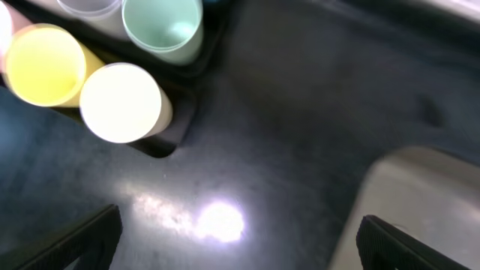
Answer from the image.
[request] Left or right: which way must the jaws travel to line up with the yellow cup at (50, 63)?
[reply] left
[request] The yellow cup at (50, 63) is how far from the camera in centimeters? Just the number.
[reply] 25
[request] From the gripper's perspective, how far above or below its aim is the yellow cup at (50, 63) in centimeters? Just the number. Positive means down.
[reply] -2
